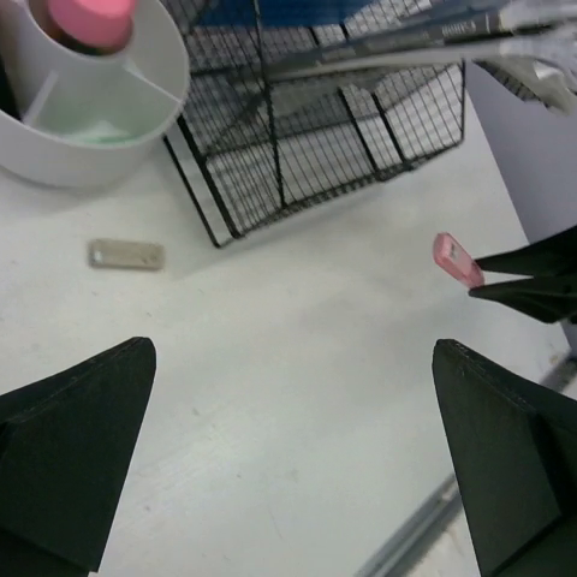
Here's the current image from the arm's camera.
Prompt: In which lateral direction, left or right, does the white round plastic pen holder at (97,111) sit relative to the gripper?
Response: The answer is left.

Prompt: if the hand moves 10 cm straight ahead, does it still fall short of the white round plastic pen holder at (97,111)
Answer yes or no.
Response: yes

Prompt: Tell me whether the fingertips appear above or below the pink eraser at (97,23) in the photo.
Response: The fingertips appear below the pink eraser at (97,23) in the photo.

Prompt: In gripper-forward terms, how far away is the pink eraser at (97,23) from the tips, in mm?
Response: 196 mm along the approach axis.

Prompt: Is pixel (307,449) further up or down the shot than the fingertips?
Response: Pixel (307,449) is further down in the shot.

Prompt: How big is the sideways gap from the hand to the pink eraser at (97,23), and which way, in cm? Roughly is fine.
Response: 11 cm to the left, more or less.

